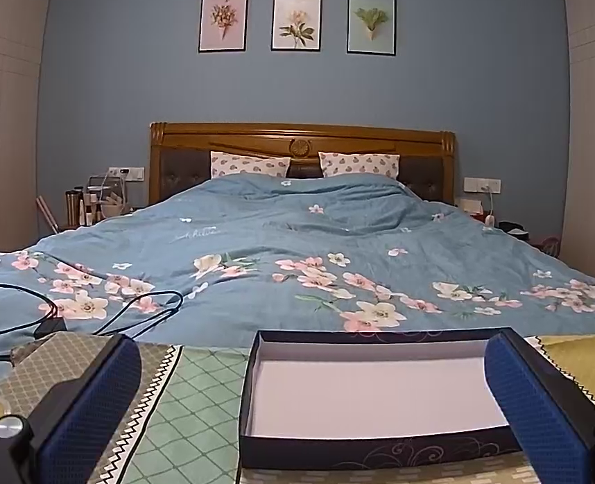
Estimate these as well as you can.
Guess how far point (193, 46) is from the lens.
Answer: 93.9 in
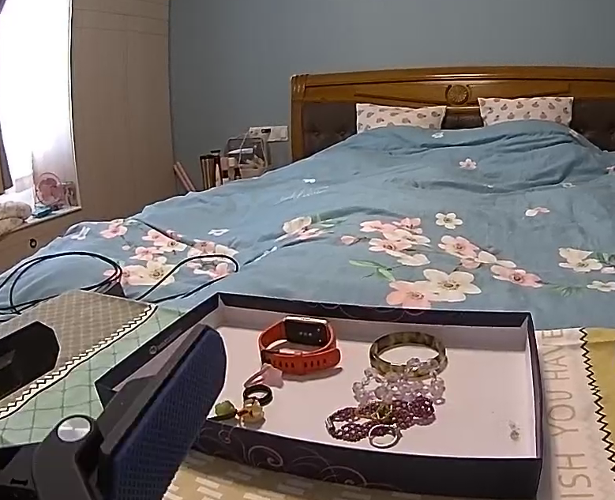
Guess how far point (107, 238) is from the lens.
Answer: 45.3 in
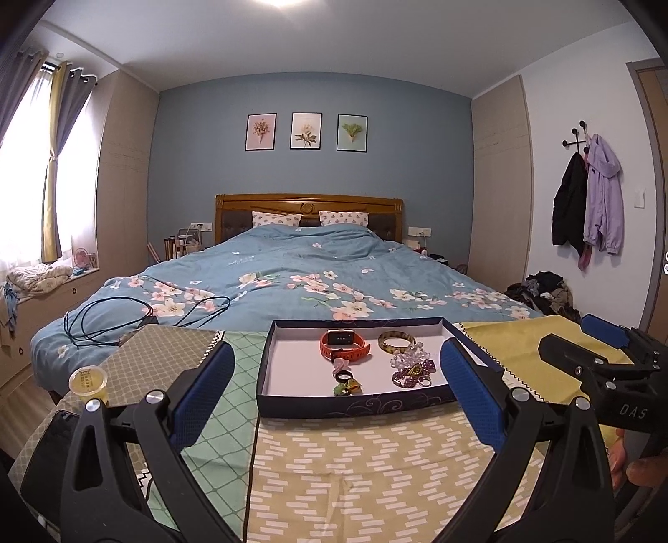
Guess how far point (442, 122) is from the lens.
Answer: 90.7 in
